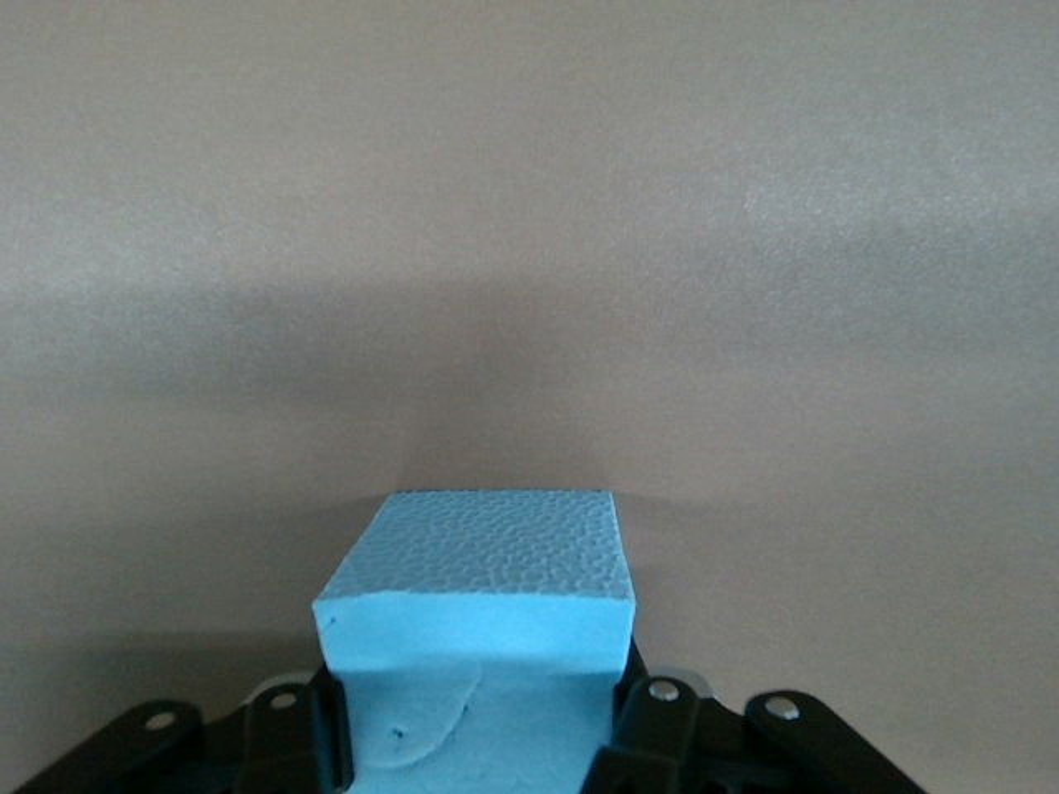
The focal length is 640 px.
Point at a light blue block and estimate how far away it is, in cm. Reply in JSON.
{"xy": [475, 612], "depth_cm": 12.0}
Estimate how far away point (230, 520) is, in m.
0.176
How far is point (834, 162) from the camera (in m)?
0.153
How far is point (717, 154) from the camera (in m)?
0.153
